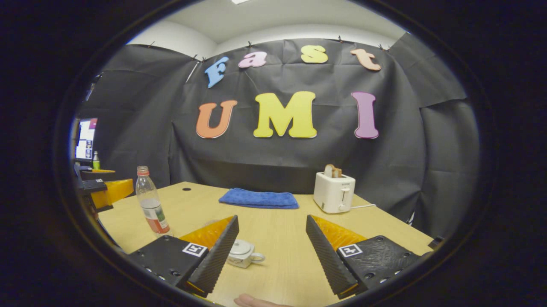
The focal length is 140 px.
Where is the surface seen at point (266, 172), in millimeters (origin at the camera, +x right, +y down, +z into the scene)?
(-45, 93, 717)

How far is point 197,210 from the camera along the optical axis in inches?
17.20

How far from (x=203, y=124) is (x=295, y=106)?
0.616 m

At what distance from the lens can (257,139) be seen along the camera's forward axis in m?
0.733

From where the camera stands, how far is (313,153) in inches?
26.08

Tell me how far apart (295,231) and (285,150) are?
450 mm

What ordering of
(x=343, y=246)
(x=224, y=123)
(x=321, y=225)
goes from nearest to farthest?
(x=343, y=246) → (x=321, y=225) → (x=224, y=123)

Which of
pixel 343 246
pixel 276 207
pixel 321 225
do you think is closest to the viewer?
pixel 343 246

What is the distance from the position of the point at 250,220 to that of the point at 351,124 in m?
0.667

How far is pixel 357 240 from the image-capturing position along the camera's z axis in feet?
0.242

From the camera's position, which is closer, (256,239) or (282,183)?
(256,239)

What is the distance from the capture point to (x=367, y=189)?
59.0 cm

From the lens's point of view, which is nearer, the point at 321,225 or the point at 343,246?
the point at 343,246

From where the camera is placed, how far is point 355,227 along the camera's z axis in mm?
324

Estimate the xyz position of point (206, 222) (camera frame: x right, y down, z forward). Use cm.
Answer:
(-22.6, 24.8, 36.1)

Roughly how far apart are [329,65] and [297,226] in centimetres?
102.5

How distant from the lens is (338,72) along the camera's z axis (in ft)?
2.088

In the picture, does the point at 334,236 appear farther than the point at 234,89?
No

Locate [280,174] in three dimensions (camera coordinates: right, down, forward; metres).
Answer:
(0.031, 0.104, 0.704)

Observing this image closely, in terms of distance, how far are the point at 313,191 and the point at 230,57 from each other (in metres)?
1.380

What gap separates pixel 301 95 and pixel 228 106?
0.464 meters

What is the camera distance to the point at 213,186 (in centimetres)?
77.0

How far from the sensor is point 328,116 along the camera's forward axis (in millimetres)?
643
